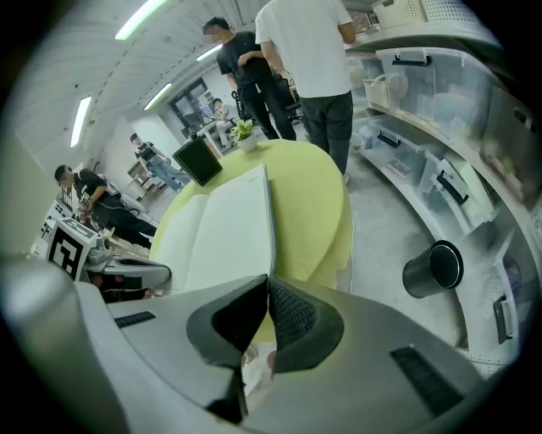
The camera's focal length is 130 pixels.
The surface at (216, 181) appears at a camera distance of thirteen inches.
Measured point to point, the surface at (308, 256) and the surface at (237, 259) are three inches apart.
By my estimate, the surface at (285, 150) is twelve inches from the camera.
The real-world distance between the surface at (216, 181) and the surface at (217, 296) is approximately thirteen inches.
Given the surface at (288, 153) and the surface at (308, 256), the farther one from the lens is the surface at (288, 153).
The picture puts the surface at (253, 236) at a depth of six inches.
